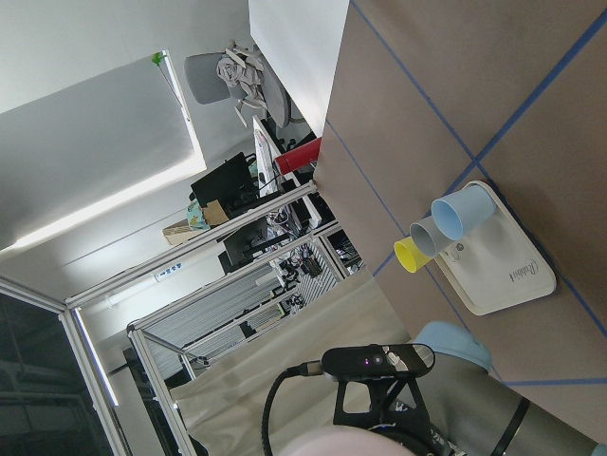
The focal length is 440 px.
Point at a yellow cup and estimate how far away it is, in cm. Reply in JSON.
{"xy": [410, 256], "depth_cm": 97.9}
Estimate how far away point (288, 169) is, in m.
1.450
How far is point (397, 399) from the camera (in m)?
0.397
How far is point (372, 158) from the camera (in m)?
1.075
